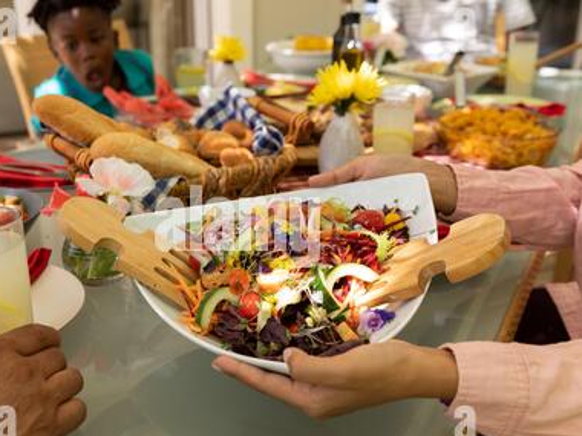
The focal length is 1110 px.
Along whichever side is longest, how long is the white salad bowl at (353, 196)? Roughly is fine.
=> approx. 0.32m
Which object lies further away from the lens, the white salad bowl at (353, 196) or the wooden salad server at (441, 259)?
=> the white salad bowl
